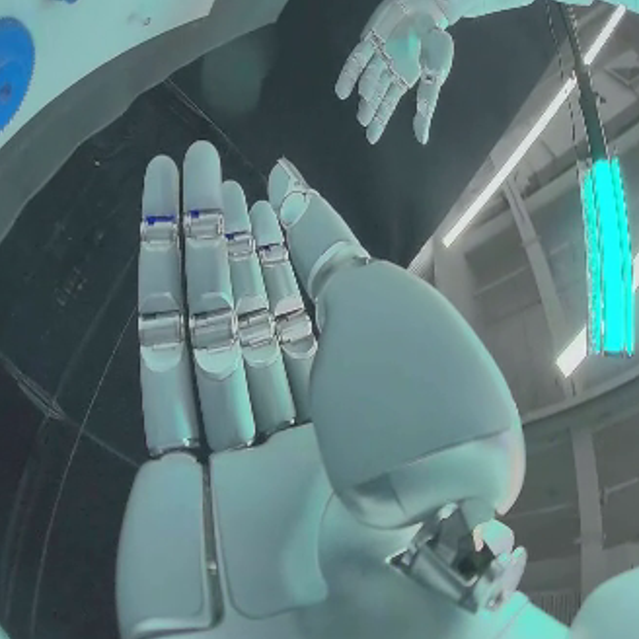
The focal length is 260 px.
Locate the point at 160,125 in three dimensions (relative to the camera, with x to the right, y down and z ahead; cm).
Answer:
(-46.8, -41.8, 58.6)

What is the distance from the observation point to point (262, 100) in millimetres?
720

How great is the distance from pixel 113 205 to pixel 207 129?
0.343 metres

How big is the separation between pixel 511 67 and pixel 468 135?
1.252 feet

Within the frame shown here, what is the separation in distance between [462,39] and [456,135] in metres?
0.351

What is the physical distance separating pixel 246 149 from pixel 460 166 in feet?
3.178

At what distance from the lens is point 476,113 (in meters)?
0.897

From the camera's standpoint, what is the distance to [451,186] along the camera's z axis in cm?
108.4

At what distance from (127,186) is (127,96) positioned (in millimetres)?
414

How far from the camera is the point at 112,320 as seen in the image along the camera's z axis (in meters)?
0.586

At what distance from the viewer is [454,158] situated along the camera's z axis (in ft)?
3.320

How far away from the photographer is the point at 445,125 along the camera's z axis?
918 millimetres

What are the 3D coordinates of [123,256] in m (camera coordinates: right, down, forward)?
(-0.532, -0.114, 0.593)

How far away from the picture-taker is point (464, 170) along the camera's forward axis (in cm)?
104.9

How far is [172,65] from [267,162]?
57.7 centimetres

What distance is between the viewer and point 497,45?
27.91 inches

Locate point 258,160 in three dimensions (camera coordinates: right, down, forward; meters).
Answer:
(-0.217, -0.424, 0.809)

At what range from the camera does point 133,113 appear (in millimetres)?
514
